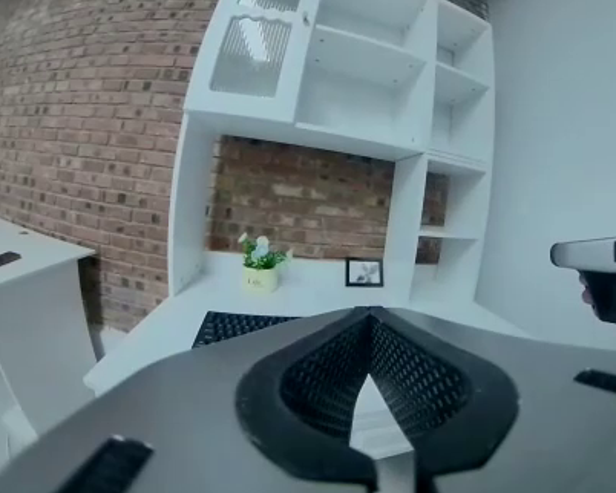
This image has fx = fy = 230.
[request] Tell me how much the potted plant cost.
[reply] I can't tell its price from the photo.
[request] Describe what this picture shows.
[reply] A gripper with dark, textured fingers is held in front of a white desk with shelves above it, with a potted plant and a small framed picture on the desk and a brick-patterned wall behind.
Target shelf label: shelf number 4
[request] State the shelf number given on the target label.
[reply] Shelf number 4
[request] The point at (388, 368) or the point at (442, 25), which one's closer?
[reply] the point at (388, 368)
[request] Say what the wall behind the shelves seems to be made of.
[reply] Brick, or a brick-look covering
